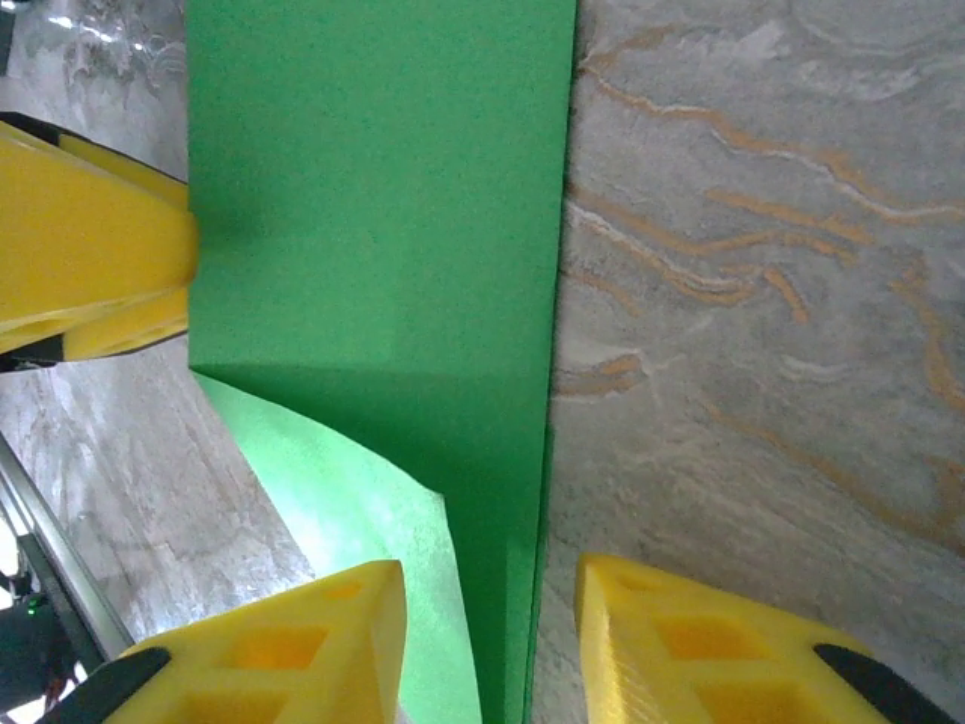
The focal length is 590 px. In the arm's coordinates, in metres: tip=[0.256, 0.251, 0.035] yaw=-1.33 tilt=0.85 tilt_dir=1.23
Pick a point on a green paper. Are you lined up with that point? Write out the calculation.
Green paper: pixel (380, 139)
Going straight down, the gripper lands at: (566, 552)
Offset right in the picture ≈ -0.036 m
Offset up in the picture ≈ 0.082 m
Picture right, in the arm's axes = (cos(yaw), sin(yaw)) = (cos(-1.33), sin(-1.33)) = (0.238, -0.971)
Picture up, in the arm's axes = (-sin(yaw), cos(yaw)) = (0.971, 0.238)
Move = offset right × picture right + offset up × picture up = -0.036 × (0.238, -0.971) + 0.082 × (0.971, 0.238) = (0.071, 0.054) m
Goal = tip + move = (0.256, 0.251) + (0.071, 0.054) = (0.327, 0.305) m
Distance to move = √(0.071² + 0.054²) = 0.089 m
Lined up (within 0.02 m)? 0.089 ≥ 0.02, so no
